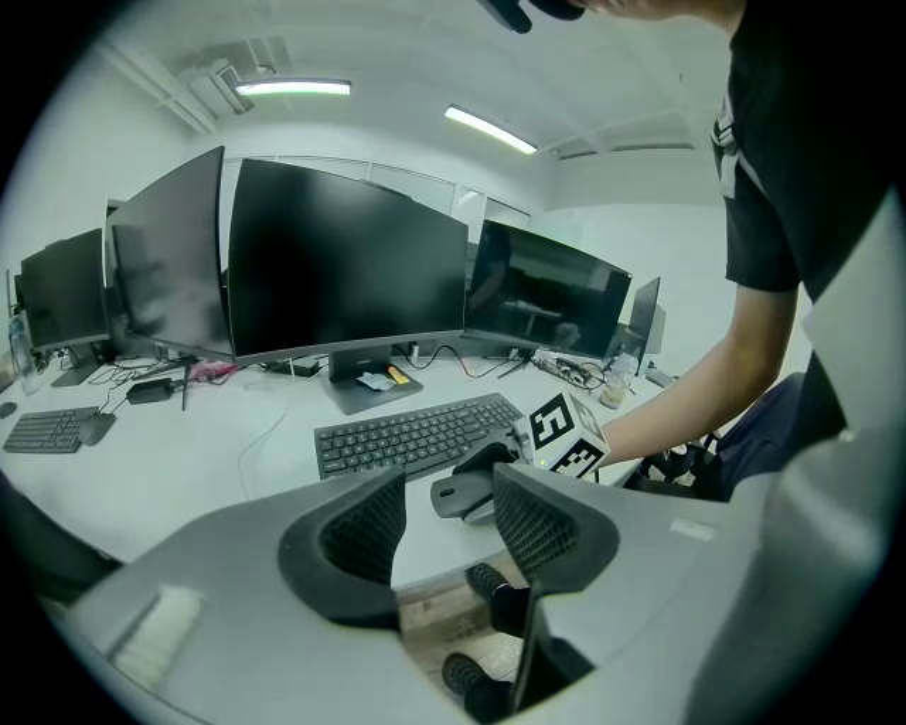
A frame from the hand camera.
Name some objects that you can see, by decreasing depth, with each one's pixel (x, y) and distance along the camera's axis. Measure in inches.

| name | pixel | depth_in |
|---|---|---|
| black computer monitor | [636, 340] | 27.6 |
| black computer monitor | [528, 290] | 25.1 |
| clear plastic bottle | [617, 378] | 23.0 |
| black computer monitor | [347, 269] | 13.7 |
| black keyboard | [425, 442] | 13.6 |
| black computer mouse | [456, 496] | 9.9 |

